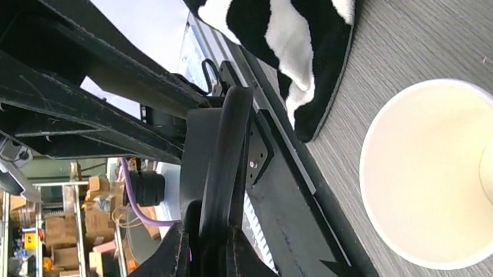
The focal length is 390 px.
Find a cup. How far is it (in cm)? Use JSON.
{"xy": [450, 177], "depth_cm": 23.8}
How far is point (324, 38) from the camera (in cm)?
36.4
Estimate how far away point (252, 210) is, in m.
0.542
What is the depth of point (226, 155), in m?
0.117
